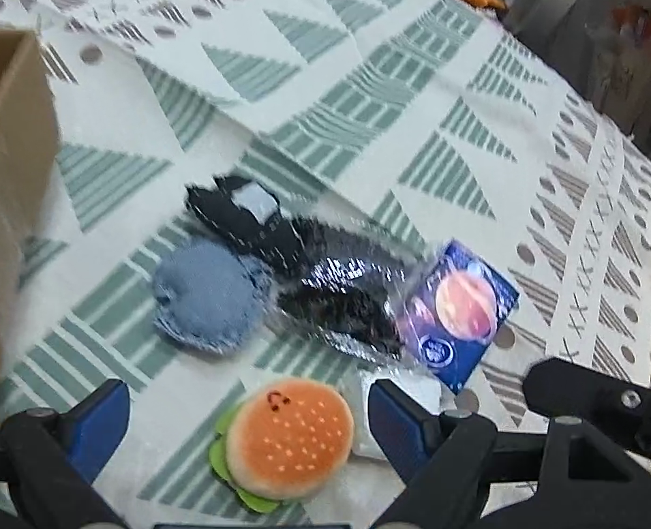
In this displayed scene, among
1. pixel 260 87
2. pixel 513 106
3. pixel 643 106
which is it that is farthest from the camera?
pixel 643 106

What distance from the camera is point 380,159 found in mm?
327

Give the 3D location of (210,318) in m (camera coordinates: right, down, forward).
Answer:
(-0.050, 0.024, 0.219)

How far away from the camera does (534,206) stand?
0.373m

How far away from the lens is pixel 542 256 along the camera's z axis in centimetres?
34.6

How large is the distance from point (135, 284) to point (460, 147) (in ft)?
0.843

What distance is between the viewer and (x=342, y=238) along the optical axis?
0.257 metres

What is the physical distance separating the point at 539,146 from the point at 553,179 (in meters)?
0.034

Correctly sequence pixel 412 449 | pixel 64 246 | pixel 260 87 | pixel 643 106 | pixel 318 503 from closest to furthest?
pixel 412 449
pixel 318 503
pixel 64 246
pixel 260 87
pixel 643 106

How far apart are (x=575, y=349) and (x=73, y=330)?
0.308 meters

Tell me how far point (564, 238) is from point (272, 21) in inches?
11.73

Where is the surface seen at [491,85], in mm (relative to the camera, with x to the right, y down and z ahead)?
(159, -164, 436)

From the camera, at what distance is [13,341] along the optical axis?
19.9 cm

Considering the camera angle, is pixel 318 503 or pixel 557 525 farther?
pixel 318 503

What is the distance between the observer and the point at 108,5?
0.357 metres

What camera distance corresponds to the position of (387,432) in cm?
12.6

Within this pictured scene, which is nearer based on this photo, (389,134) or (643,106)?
(389,134)

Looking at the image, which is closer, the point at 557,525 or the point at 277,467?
the point at 557,525

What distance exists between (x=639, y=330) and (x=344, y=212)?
10.67 inches

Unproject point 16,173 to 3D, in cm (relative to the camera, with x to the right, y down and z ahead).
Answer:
(-13.0, -4.0, 18.5)

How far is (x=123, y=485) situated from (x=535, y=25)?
766mm

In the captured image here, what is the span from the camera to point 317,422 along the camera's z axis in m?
0.200

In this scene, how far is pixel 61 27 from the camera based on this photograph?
11.97 inches
